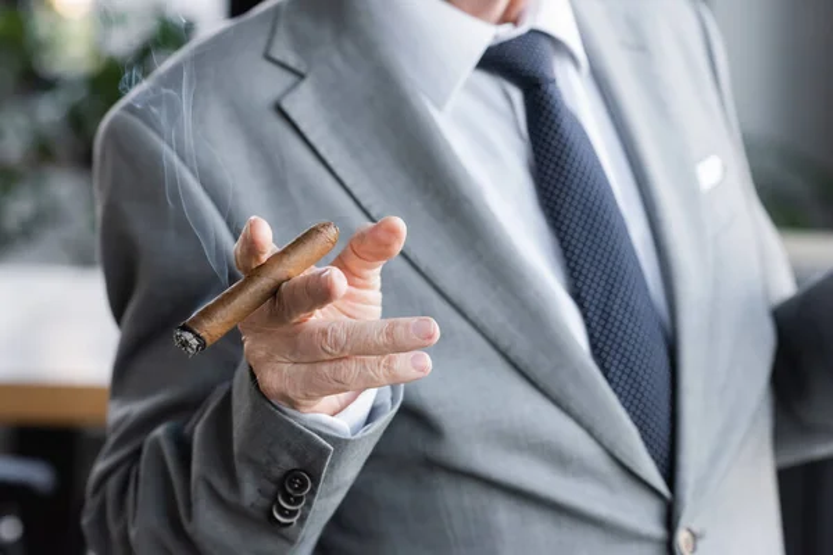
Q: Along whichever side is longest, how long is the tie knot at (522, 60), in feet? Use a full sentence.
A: The longest side of the tie knot at (522, 60) is approximately 0.2 feet.
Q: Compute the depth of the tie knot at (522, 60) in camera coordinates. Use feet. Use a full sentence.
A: From the lens, the tie knot at (522, 60) is about 4.9 feet away.
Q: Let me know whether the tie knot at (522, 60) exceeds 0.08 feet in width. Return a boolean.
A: True
